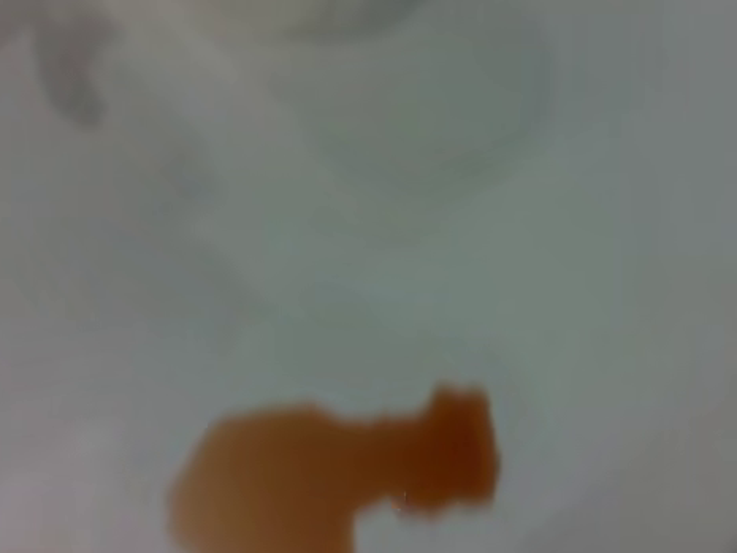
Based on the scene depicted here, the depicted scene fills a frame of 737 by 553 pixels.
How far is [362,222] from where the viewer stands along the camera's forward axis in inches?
10.67

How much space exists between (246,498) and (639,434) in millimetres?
101

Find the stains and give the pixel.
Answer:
(325, 485)

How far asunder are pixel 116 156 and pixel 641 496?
175 mm

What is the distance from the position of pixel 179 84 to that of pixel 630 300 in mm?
147

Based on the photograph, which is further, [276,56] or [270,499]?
[276,56]

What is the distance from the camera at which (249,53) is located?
29.5cm

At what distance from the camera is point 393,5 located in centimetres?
29.7

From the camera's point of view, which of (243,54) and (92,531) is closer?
(92,531)

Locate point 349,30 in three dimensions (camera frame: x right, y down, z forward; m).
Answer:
(-0.006, -0.075, 0.295)

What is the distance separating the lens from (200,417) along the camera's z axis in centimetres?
25.4

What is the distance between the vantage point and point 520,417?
24.6 cm

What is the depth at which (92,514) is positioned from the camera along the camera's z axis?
24.8 centimetres

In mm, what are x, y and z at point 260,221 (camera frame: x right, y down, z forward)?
(-30, -16, 274)

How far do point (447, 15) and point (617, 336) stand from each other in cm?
11.3

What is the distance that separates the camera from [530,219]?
10.50 inches

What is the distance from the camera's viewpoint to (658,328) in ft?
0.825

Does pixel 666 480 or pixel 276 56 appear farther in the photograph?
pixel 276 56
